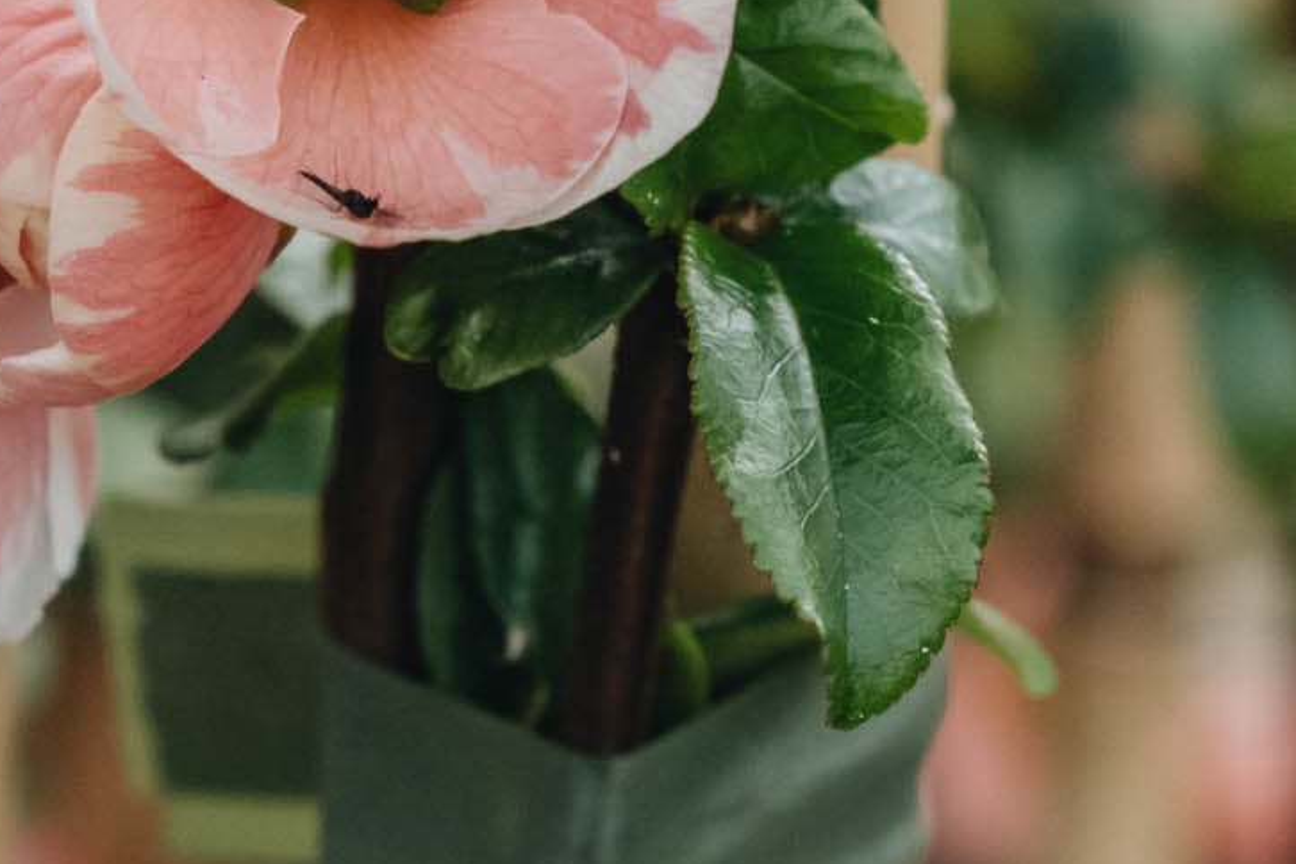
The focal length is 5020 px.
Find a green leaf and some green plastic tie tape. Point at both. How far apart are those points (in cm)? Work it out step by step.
Green leaf: at (839, 440), depth ≈ 27.1 cm
Green plastic tie tape: at (593, 847), depth ≈ 29.5 cm
Gap across the image ≈ 2.8 cm
Depth gap = 29.5 - 27.1 = 2.4 cm
Straight-line distance = √(gap across the image² + depth gap²) = √(2.8² + 2.4²) = 3.7 cm
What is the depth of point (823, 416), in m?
0.272
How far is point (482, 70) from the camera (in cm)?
26.2
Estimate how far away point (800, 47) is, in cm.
27.3
